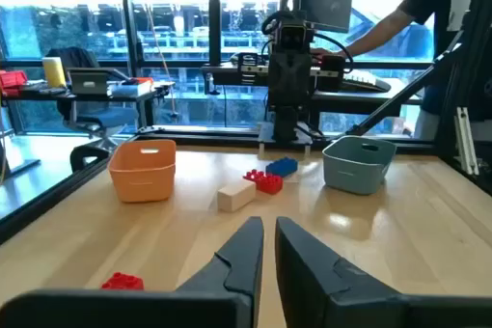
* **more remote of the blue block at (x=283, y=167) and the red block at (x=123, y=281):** the blue block
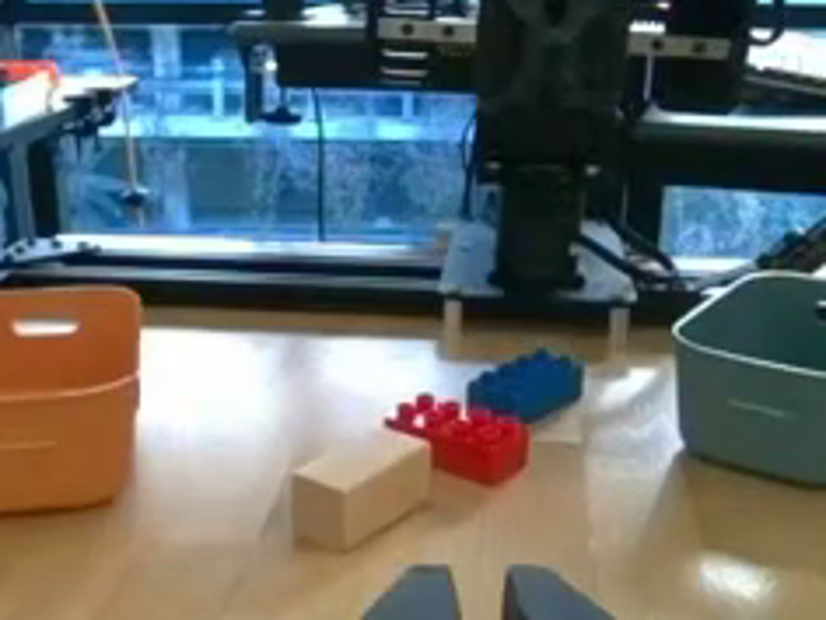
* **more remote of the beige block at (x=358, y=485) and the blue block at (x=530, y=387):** the blue block
